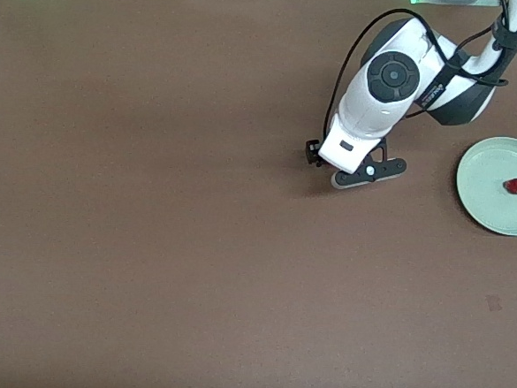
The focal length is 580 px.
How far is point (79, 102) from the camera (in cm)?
117.0
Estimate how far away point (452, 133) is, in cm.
114.0
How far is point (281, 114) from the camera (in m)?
1.161
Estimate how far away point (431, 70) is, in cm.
79.4
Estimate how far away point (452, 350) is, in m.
1.011
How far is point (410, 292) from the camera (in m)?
1.047
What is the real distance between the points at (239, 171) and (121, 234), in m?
0.255
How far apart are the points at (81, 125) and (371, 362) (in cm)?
70.8
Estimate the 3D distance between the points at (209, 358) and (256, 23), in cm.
68.6
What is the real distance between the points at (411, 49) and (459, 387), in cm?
59.2
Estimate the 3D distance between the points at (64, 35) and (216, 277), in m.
0.607
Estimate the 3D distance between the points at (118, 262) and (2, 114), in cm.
39.4
